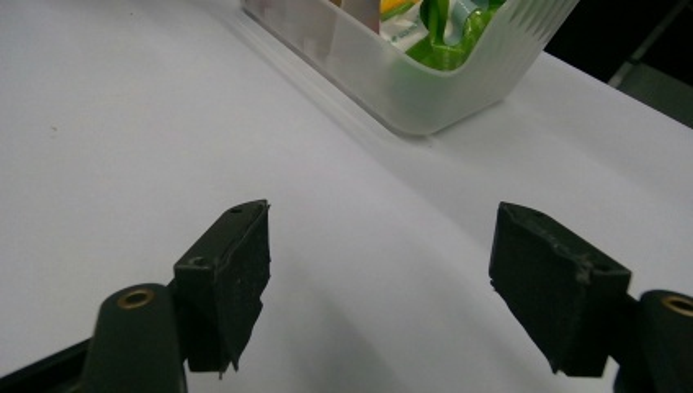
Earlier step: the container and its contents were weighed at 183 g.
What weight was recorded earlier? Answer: 183 g
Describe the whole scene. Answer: Two black gripper fingers reach in from the lower left and lower right over a mostly empty white surface. At the top is a translucent plastic container holding green, white and yellow items. The area beyond the surface at the upper right is dark.
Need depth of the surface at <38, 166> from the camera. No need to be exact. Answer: 164 mm.
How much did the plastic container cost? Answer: The photo can't show what the container cost, so I can't tell.
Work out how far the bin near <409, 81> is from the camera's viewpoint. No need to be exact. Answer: 196 mm.
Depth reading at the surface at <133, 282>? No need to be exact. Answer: 137 mm.
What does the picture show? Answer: It shows a black two-fingered gripper open above a white surface, with a translucent plastic container of colourful items at the top.
